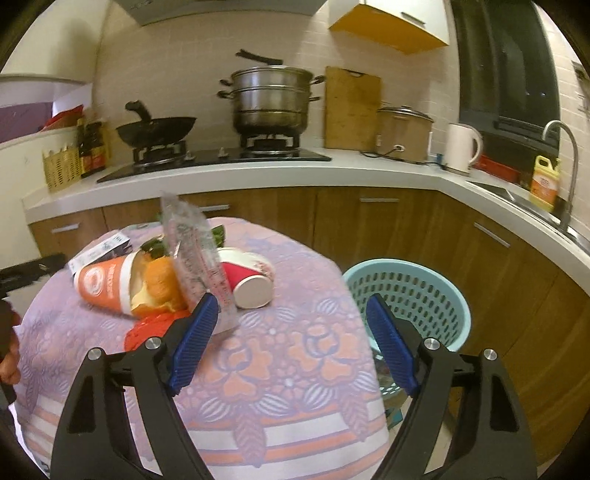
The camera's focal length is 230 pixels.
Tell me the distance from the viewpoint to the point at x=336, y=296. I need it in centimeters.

That's 30.4 centimeters.

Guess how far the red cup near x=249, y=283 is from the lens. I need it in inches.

Estimated at 10.2 inches.

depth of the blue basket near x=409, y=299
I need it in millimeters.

That's 489 millimeters.

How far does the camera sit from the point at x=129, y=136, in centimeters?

About 54.1 centimeters.

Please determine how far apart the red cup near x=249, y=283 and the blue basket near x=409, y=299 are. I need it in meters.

Around 0.415 meters, point to point.

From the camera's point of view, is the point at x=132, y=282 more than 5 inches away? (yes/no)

Yes

